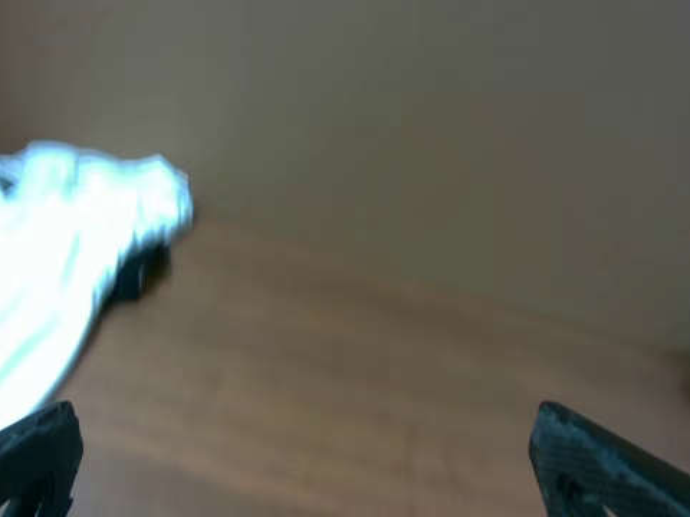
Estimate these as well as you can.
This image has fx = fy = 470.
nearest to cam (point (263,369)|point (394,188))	point (263,369)
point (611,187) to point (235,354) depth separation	17 centimetres
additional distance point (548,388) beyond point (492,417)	8 centimetres
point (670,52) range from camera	51 centimetres
